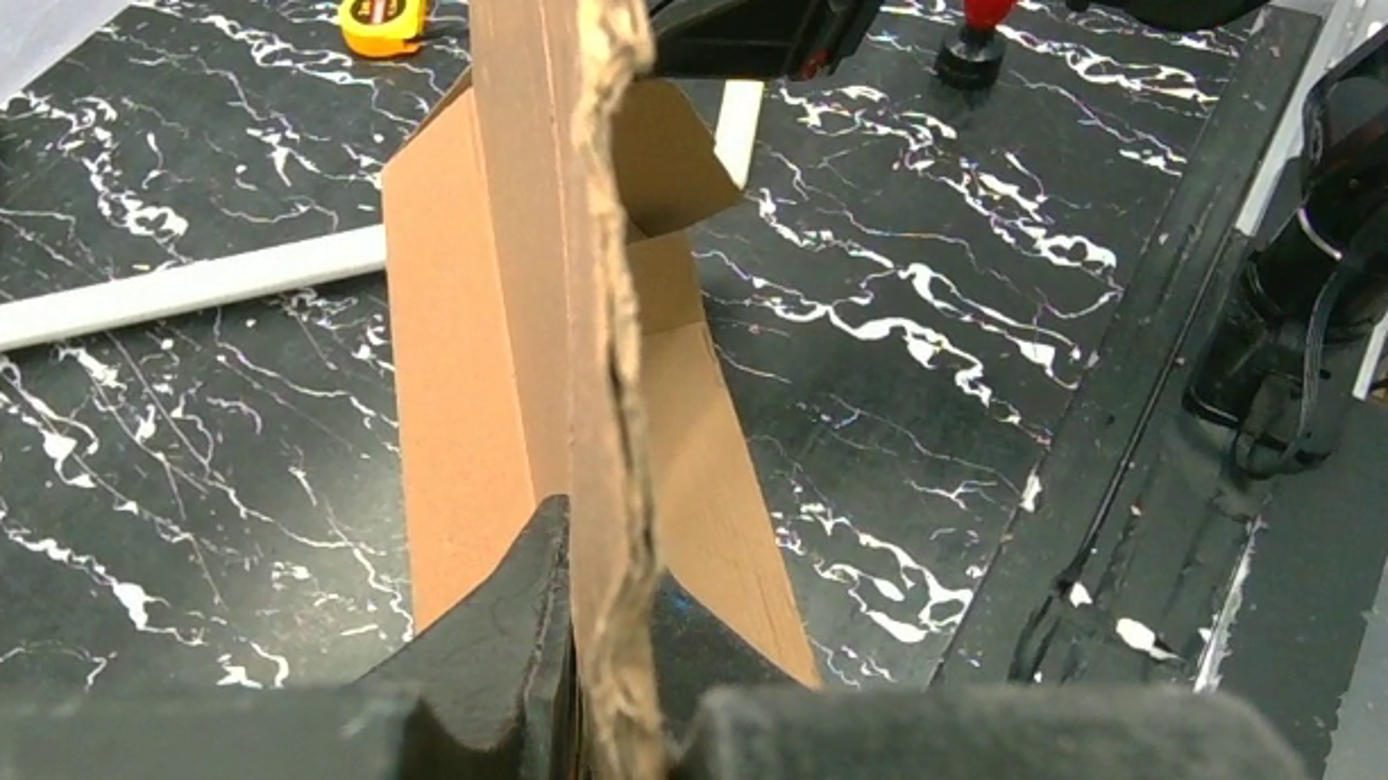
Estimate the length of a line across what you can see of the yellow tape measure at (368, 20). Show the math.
True span: about 6.2 cm
Edges: (336, 20), (427, 20)
Span in pixels = 427 - 336 = 91 px
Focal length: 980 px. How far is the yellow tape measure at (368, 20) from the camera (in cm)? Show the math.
Depth = focal length * true span / span in pixels = 980 * 6.2 / 91 = 66.8 cm
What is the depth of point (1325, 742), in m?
0.420
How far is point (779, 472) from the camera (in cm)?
50.3
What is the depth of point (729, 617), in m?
0.457
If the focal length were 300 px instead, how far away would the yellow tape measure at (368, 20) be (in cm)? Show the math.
Depth = focal length * true span / span in pixels = 300 * 6.2 / 91 = 20.4 cm
